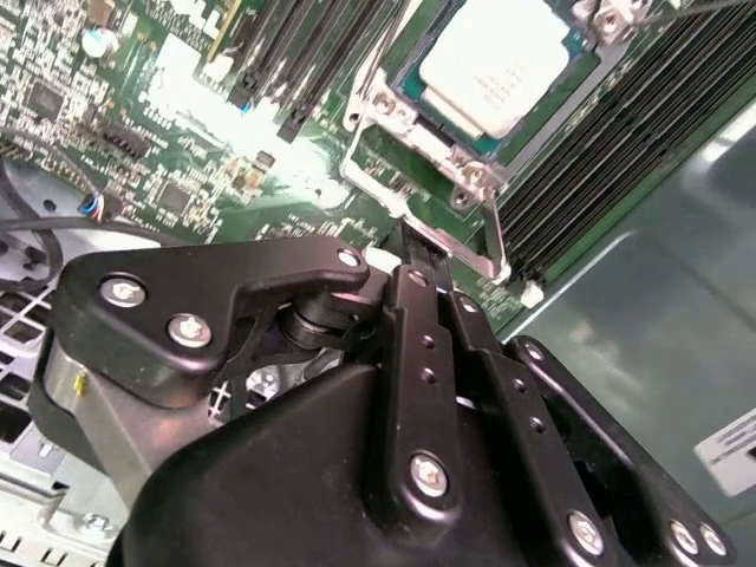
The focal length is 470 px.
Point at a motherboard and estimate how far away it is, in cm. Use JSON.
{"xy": [500, 126], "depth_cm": 17.9}
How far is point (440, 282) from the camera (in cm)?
13.9
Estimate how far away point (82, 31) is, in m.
0.170
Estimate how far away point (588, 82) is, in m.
0.177
